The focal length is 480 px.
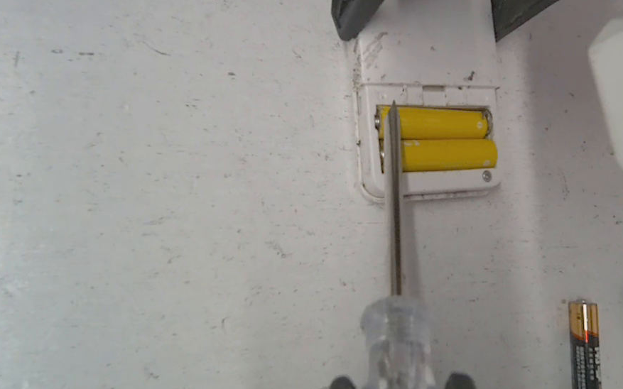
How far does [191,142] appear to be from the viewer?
157 millimetres

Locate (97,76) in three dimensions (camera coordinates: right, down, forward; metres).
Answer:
(-0.063, -0.034, 0.152)

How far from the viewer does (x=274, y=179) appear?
16.1 cm

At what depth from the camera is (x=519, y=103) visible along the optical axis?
0.19 m

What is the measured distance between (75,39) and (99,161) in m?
0.04

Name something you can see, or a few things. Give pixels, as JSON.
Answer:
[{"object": "screwdriver", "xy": [396, 378]}]

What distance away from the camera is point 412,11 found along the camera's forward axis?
163 mm

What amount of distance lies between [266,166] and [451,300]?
80 millimetres

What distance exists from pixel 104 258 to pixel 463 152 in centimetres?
11.7

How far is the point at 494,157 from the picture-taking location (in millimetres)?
165

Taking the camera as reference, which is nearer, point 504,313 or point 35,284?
point 35,284

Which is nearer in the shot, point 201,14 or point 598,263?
point 201,14

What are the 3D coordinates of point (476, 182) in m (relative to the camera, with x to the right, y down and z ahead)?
(0.061, -0.004, 0.166)

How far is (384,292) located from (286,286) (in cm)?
3.4

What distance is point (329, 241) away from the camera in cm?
16.4

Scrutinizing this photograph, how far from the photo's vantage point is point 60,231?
0.15 metres

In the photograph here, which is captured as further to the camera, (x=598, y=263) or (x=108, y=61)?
(x=598, y=263)

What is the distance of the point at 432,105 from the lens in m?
0.16
